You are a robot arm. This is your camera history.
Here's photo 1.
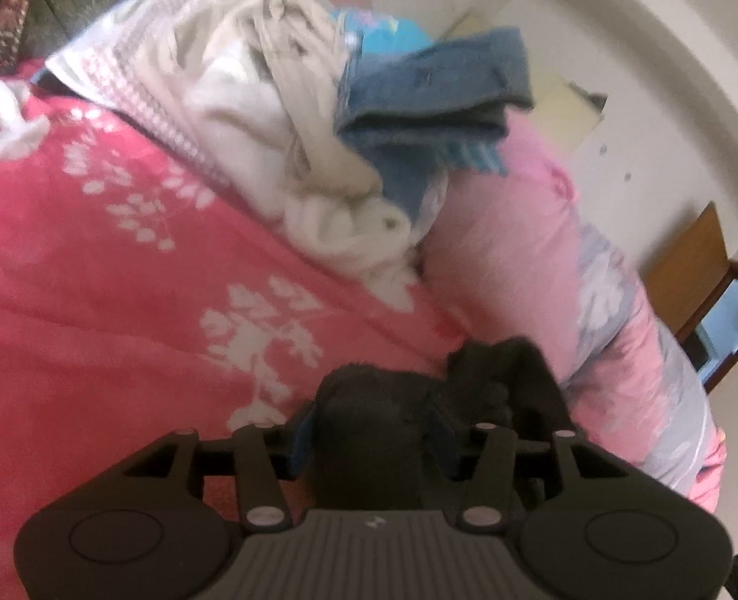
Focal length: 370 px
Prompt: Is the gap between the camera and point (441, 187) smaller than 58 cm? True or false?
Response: True

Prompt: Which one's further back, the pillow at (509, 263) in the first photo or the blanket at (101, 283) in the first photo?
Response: The pillow

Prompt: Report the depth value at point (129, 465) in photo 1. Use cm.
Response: 6.8 cm

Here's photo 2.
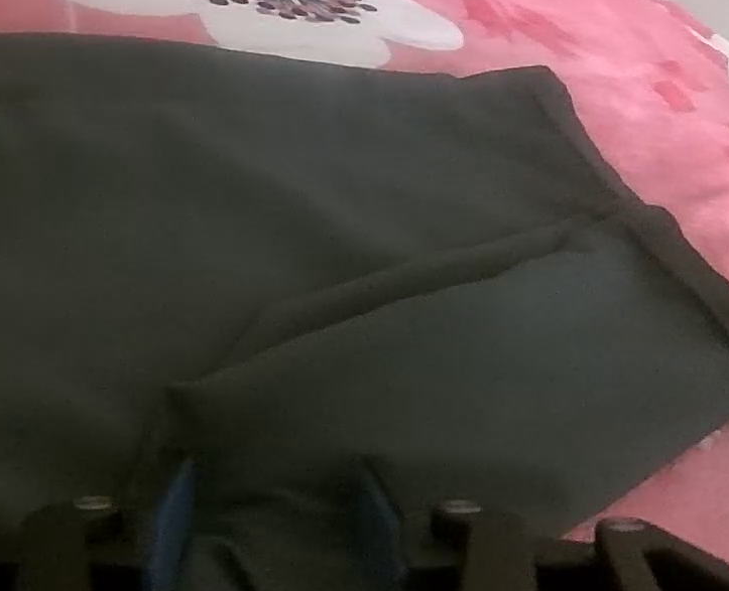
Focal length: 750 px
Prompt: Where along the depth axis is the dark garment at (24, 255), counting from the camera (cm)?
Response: 17.7 cm

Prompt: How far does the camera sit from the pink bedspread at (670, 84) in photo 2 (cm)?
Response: 57.2 cm

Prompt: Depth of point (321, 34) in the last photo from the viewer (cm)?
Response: 37.8 cm

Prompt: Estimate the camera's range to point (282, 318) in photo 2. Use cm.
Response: 19.3 cm

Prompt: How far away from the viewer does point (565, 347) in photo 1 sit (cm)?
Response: 50.8 cm

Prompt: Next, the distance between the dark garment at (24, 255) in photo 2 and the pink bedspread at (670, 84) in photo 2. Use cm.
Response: 54.9 cm

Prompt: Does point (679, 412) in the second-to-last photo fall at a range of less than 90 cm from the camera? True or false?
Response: True

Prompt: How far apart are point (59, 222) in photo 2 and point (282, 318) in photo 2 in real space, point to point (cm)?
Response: 6.5 cm

